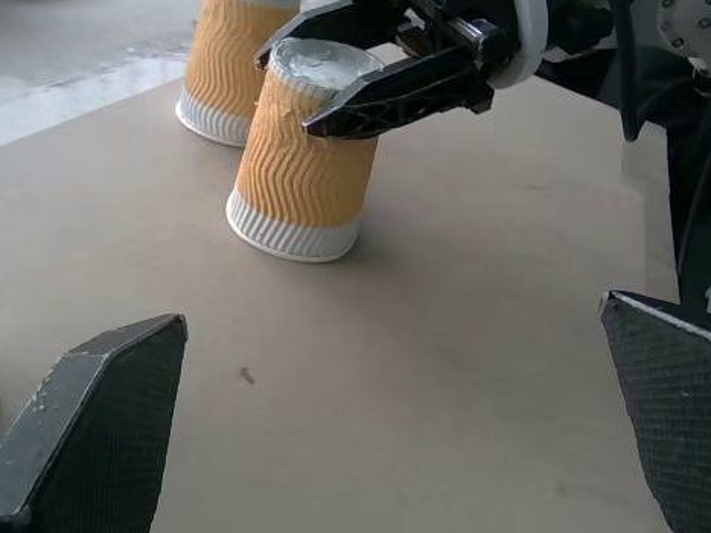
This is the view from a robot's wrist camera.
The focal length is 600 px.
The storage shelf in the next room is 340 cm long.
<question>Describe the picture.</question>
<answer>A black robotic gripper grasps an upside-down orange and white cup on a plain tabletop, with another such cup behind it and the camera's own gripper fingers in the foreground.</answer>
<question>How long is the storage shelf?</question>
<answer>The storage shelf is 340 cm long.</answer>
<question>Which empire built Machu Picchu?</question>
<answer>The Inca Empire</answer>
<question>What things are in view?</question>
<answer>Two upside-down ridged cups, a black robotic gripper, another pair of dark gripper fingers, some cables and a tabletop are in view.</answer>
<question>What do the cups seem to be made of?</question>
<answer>Ridged paper or cardboard</answer>
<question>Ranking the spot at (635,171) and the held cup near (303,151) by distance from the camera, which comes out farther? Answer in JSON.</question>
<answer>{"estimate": "spot at (635,171)"}</answer>
